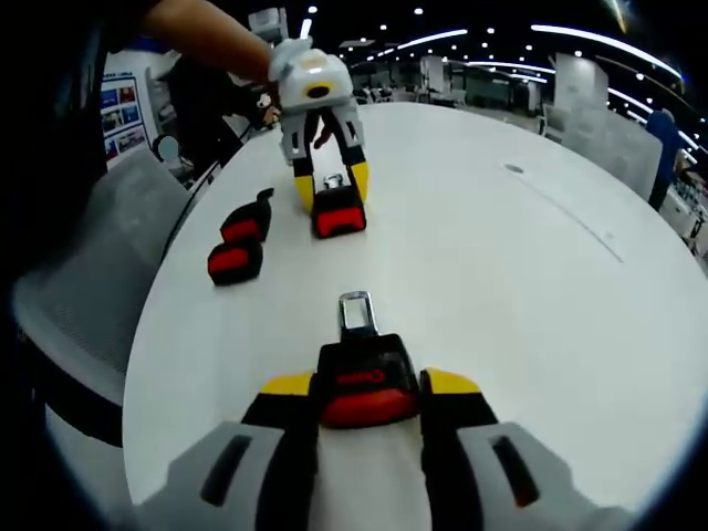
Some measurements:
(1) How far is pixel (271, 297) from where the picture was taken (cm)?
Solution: around 18 cm
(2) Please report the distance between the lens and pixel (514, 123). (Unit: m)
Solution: around 3.39 m
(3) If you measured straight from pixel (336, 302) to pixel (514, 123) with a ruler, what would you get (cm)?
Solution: around 555 cm
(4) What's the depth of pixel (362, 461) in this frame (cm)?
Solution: around 9 cm
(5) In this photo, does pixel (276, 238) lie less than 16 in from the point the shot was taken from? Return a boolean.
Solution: true
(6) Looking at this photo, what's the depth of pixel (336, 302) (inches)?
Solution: around 7 in
